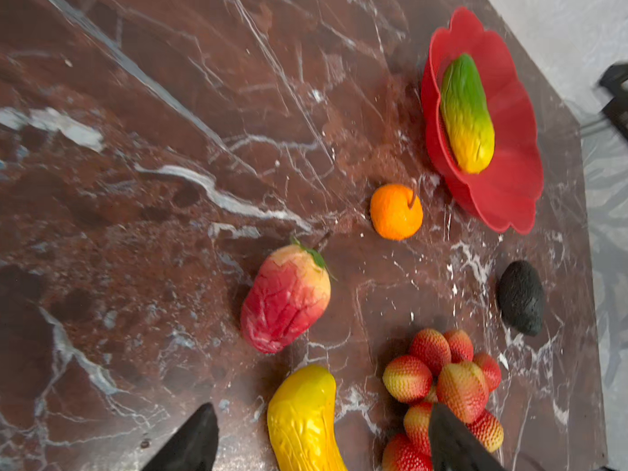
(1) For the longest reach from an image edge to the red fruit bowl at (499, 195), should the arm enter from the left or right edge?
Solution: left
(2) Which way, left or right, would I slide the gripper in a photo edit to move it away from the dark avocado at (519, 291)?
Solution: left
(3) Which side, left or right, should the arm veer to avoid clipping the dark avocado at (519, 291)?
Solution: left
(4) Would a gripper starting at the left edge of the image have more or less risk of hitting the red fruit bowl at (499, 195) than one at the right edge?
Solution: less
